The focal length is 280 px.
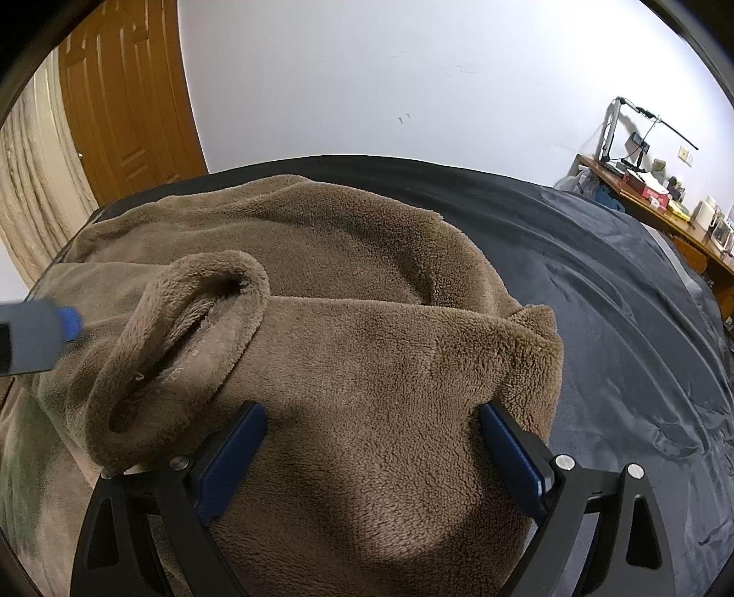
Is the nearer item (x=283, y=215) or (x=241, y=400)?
(x=241, y=400)

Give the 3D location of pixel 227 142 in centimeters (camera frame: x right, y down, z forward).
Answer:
(-83.6, -103.8, 124.4)

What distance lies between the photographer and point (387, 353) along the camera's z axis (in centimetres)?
10.6

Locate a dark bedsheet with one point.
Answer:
(620, 299)

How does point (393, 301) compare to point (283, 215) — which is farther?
point (283, 215)

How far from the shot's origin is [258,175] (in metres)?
0.32

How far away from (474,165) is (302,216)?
4.537 feet

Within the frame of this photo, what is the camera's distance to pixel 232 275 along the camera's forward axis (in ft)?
0.37

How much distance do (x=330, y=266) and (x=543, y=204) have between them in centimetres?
25.5

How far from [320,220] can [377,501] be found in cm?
14.9

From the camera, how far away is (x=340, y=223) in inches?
6.13

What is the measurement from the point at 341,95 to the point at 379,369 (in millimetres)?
1440

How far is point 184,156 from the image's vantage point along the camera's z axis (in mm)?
1162

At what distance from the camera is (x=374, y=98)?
40.34 inches

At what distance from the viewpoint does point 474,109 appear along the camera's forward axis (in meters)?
0.98

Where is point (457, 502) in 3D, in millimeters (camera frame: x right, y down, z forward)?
(27, 56, 73)

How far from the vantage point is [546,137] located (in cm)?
97.6
